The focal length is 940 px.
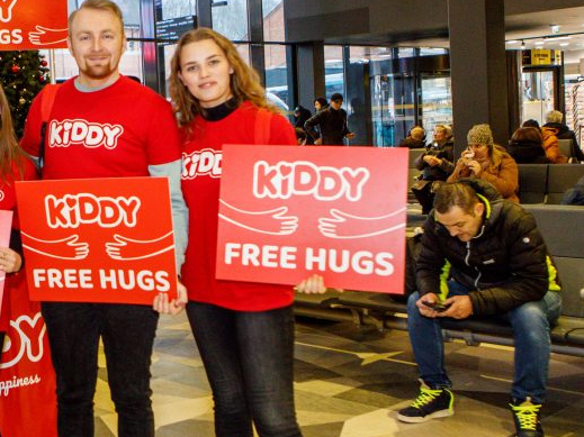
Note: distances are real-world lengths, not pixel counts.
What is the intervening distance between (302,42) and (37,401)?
16908mm

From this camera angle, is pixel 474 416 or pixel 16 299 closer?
pixel 16 299

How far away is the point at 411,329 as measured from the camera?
4608 millimetres

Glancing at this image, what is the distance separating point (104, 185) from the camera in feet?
8.77

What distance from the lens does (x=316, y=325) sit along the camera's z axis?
6.73 meters

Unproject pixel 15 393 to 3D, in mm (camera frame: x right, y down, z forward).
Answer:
(-1108, 704, 3661)

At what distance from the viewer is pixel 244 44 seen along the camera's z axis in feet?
62.1

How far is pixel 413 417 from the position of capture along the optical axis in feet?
14.4

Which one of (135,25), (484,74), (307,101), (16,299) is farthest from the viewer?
(307,101)

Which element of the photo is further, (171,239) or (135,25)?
(135,25)

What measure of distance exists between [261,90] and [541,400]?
2.15 m

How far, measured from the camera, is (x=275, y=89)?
66.1 feet

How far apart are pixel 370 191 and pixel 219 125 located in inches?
19.0

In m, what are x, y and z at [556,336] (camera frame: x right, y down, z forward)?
(1.21, 0.54, 4.41)

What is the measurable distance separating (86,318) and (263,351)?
0.58 meters

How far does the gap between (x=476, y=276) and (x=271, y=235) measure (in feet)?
7.14

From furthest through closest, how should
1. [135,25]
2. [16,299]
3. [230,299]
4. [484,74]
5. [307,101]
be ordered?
[307,101], [135,25], [484,74], [16,299], [230,299]

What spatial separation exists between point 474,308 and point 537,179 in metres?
4.48

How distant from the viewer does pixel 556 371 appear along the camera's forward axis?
17.5 feet

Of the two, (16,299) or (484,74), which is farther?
(484,74)

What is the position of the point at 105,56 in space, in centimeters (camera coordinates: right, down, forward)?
(-55, -48, 273)

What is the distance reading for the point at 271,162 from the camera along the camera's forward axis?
8.57ft

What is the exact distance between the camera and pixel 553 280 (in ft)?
14.9
